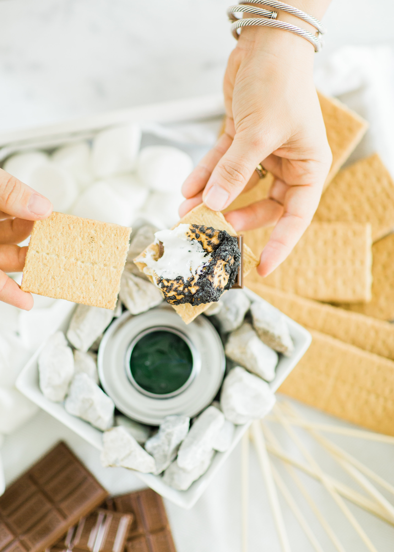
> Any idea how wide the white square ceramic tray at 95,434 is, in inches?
5.4 in
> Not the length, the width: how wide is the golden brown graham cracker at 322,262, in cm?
6.5 cm
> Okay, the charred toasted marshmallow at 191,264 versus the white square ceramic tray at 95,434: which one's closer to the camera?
The charred toasted marshmallow
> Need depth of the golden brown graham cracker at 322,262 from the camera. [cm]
41.3 cm
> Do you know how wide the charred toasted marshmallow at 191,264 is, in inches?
2.3 in
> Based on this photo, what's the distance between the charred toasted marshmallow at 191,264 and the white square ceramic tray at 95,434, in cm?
13.6 cm
